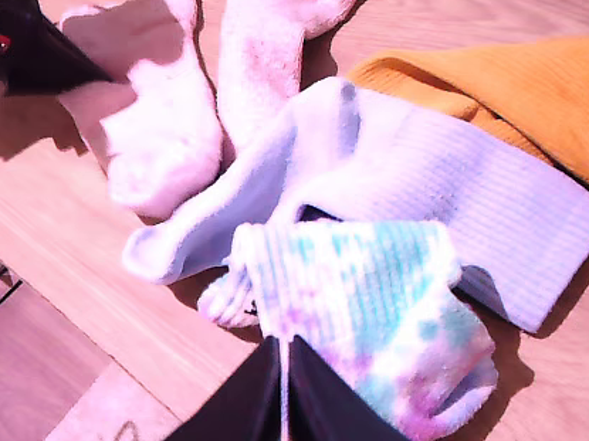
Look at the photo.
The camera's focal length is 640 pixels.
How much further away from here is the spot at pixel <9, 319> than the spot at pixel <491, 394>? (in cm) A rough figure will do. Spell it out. one hundred five centimetres
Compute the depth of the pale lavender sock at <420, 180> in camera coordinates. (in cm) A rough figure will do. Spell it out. twenty-eight centimetres
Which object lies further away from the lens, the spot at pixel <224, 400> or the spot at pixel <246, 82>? the spot at pixel <246, 82>
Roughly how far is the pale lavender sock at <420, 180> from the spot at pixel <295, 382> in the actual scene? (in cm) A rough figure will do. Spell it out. nineteen centimetres
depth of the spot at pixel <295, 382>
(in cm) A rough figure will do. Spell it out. eleven centimetres
